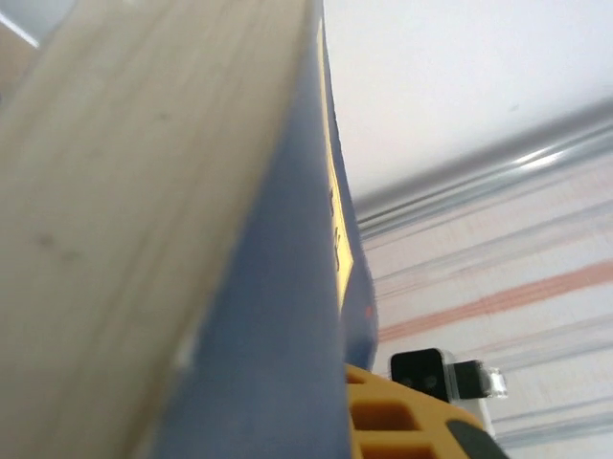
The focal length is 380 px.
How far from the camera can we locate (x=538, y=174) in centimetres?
73.7

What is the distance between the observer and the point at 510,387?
0.649m

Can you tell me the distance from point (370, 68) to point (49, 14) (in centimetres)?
39.2

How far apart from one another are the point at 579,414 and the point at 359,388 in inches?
28.93

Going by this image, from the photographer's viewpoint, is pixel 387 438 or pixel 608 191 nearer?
pixel 387 438

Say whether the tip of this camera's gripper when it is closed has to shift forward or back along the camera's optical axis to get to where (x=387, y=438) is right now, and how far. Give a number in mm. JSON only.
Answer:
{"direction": "back", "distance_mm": 33}

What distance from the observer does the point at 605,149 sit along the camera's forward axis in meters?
0.699

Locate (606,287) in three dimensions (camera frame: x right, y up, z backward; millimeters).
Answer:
(520, -99, -636)

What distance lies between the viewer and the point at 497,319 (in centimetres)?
69.0

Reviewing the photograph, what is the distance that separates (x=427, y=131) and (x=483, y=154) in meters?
0.178

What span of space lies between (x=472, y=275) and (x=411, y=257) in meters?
0.124

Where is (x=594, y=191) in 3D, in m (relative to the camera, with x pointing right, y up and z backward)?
(0.539, 0.070, -0.687)

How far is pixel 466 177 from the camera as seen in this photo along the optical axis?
78.9 cm

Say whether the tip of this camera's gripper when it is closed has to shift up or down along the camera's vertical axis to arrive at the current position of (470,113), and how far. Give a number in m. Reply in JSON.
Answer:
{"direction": "up", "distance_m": 0.241}

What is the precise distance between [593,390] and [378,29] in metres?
0.651

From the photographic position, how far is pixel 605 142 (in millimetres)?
701

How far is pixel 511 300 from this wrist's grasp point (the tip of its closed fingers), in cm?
71.6

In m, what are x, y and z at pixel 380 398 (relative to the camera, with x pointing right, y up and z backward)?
(0.015, -0.032, -0.072)

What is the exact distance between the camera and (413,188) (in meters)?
0.836

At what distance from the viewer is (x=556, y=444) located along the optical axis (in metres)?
0.600

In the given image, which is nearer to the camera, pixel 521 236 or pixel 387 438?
pixel 387 438

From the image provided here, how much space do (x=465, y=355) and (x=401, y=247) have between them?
24.4 cm

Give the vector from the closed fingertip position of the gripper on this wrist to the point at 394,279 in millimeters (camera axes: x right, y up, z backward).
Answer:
(191, -72, -702)

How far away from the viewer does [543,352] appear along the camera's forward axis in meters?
0.645
